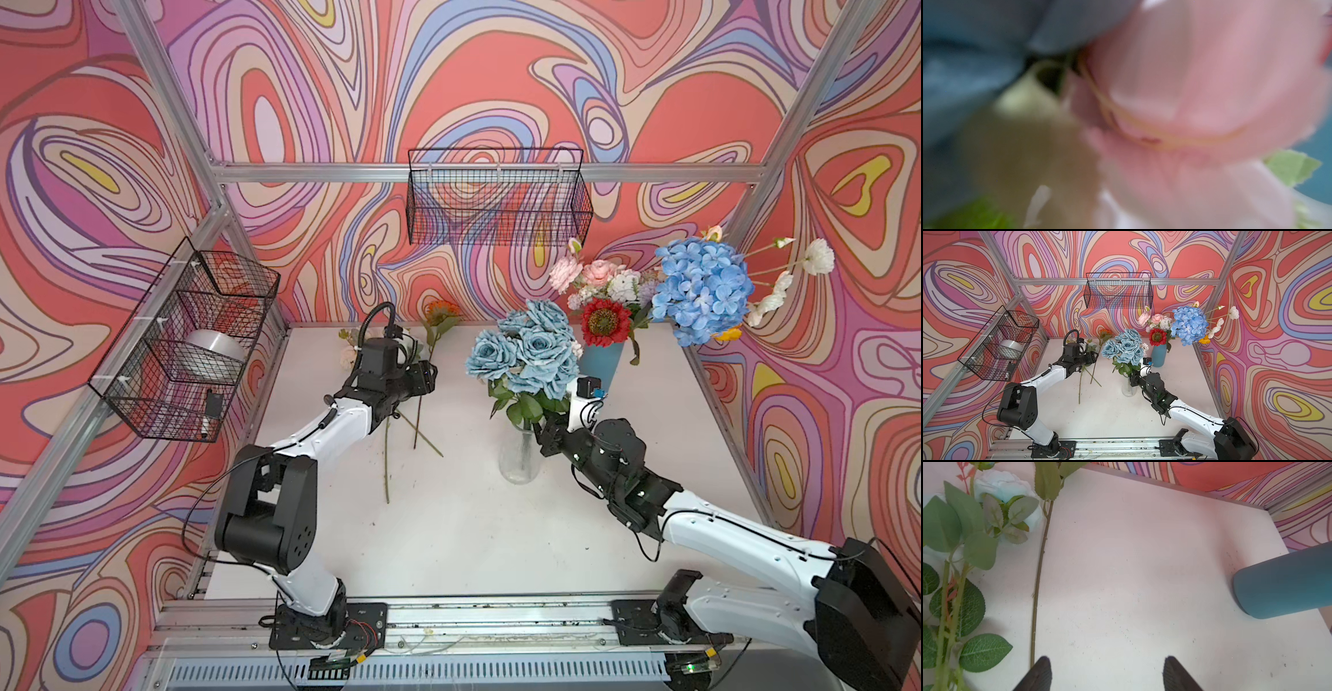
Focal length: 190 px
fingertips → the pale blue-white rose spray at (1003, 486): 198 millimeters
